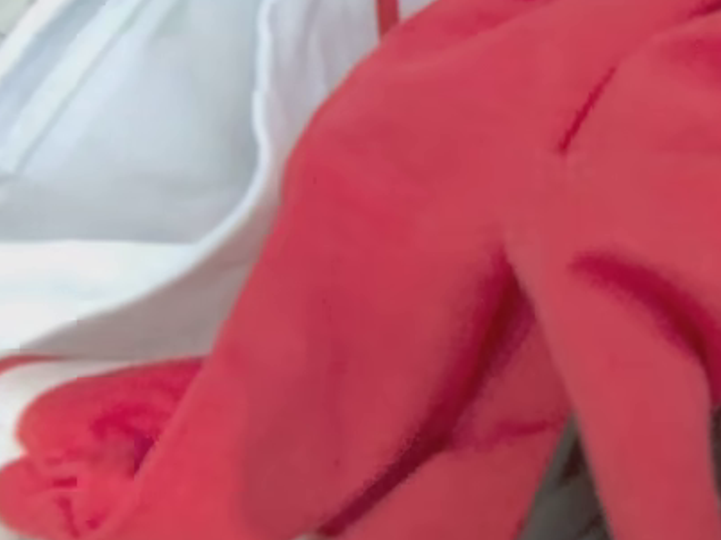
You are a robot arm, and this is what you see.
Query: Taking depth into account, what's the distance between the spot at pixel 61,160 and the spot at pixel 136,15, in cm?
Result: About 2.7 centimeters.
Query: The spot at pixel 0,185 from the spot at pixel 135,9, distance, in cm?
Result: Roughly 3.6 centimeters.
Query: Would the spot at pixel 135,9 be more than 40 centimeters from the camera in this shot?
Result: Nope
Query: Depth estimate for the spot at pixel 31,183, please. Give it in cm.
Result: 16.9 centimeters or so.
